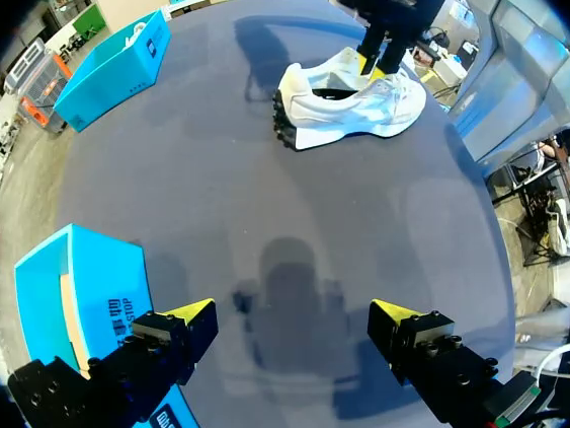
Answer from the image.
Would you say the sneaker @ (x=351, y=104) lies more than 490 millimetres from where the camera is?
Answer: no
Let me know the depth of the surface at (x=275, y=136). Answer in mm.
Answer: The z-distance from the camera to the surface at (x=275, y=136) is 323 millimetres.
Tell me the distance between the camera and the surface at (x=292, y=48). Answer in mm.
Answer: In camera coordinates, the surface at (x=292, y=48) has a depth of 409 millimetres.
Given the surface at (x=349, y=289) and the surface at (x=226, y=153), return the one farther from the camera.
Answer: Between the surface at (x=349, y=289) and the surface at (x=226, y=153), the one lying at greater depth is the surface at (x=226, y=153).
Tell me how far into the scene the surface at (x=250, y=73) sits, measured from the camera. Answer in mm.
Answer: In camera coordinates, the surface at (x=250, y=73) has a depth of 378 millimetres.
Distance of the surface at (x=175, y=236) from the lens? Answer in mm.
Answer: The picture puts the surface at (x=175, y=236) at a depth of 279 millimetres.
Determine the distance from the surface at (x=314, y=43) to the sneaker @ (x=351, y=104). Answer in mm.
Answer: The 3D distance between the surface at (x=314, y=43) and the sneaker @ (x=351, y=104) comes to 349 millimetres.
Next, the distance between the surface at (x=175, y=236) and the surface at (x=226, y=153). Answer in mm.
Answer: Between the surface at (x=175, y=236) and the surface at (x=226, y=153), the distance is 146 millimetres.
